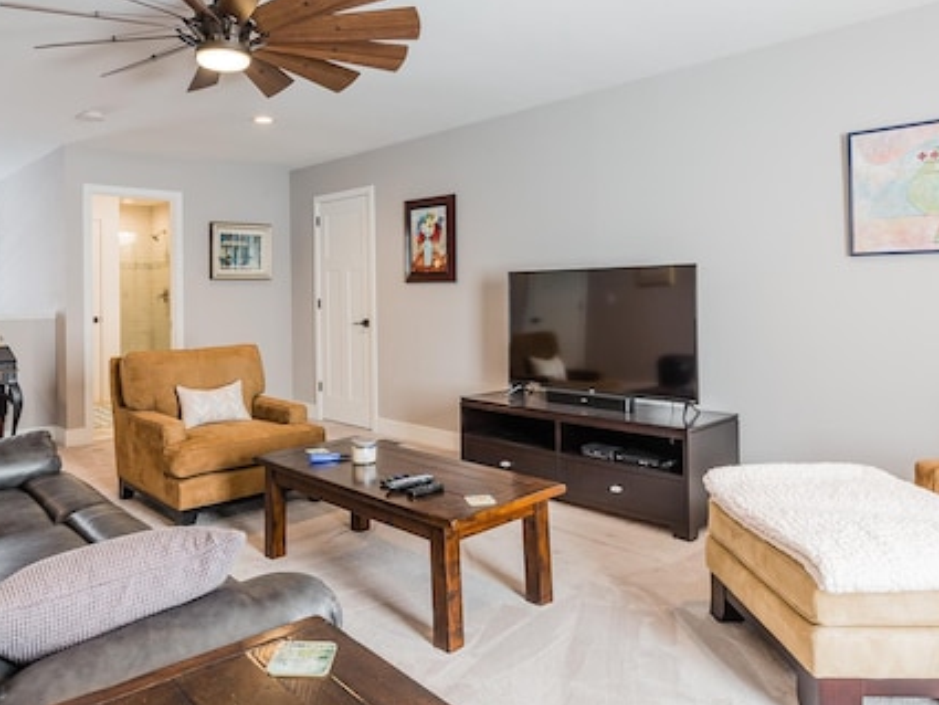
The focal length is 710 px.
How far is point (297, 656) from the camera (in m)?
1.184
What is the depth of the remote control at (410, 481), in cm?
267.9
